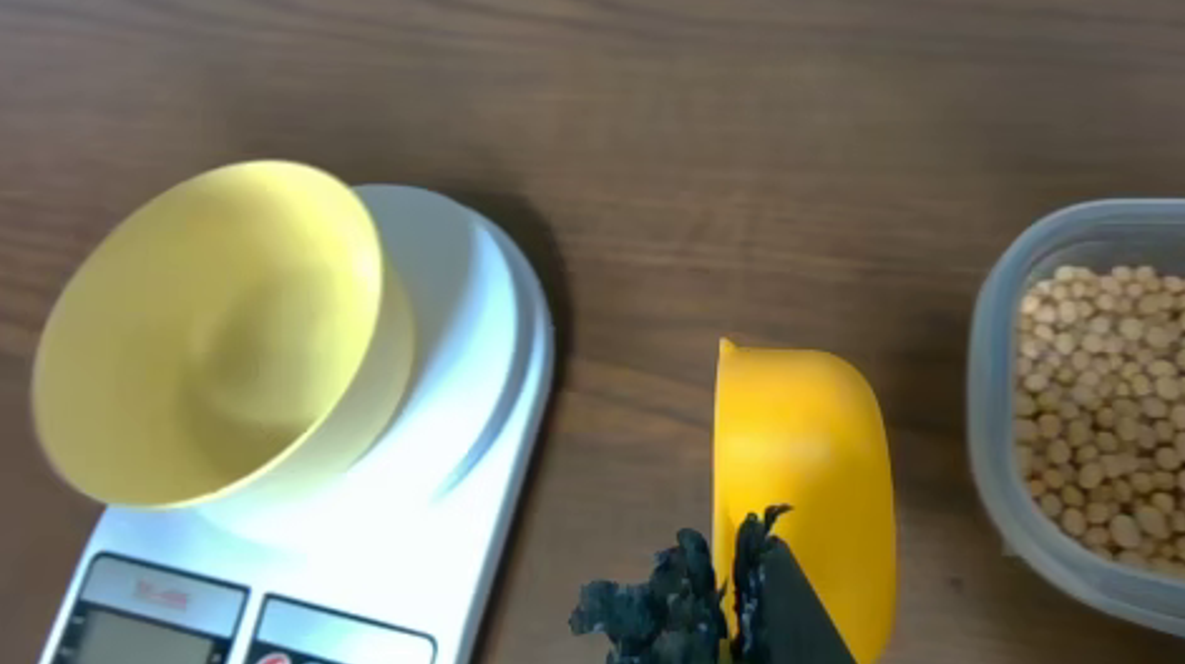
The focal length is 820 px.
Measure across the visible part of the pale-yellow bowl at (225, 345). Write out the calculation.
Actual size ~ 11.9 cm
Edge pixels: (35, 367), (404, 298)
Size in pixels = sqrt((404 - 35)**2 + (367 - 298)**2) = 375 px
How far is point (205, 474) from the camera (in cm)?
27.6
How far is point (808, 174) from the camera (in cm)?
34.6
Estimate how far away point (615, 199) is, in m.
0.355
